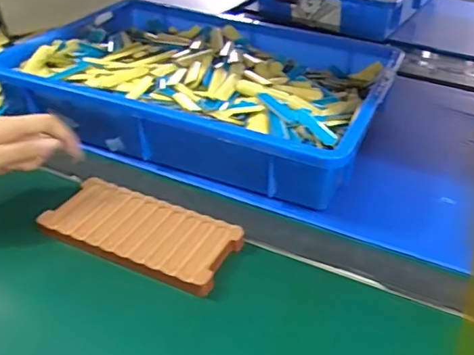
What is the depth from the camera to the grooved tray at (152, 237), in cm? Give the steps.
Opposite edges: (37, 216), (213, 287)
Physical size parallel to the image plane ≈ 17.1 cm
Size in the image = √((213 - 37)² + (287 - 216)²) = 190 px
Focal length ≈ 500 px
Depth = focal length · physical size / size in the image = 500 · 17.1 / 190 = 45.0 cm
